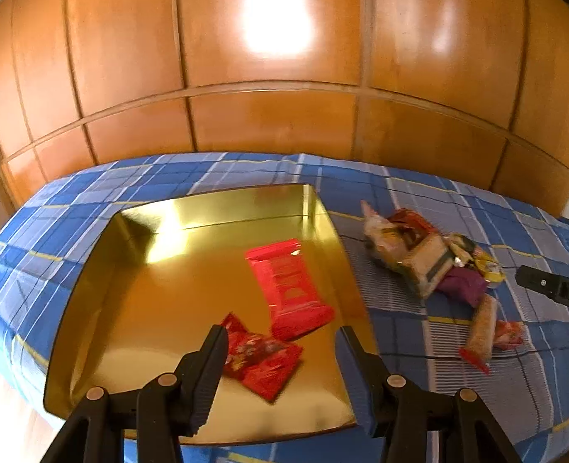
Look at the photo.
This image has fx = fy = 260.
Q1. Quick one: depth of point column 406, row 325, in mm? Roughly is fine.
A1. 221 mm

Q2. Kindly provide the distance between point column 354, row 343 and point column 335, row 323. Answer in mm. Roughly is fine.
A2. 138 mm

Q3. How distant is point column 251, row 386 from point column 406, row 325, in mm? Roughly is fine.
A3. 160 mm

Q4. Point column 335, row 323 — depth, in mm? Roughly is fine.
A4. 224 mm

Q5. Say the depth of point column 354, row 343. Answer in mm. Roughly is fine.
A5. 93 mm

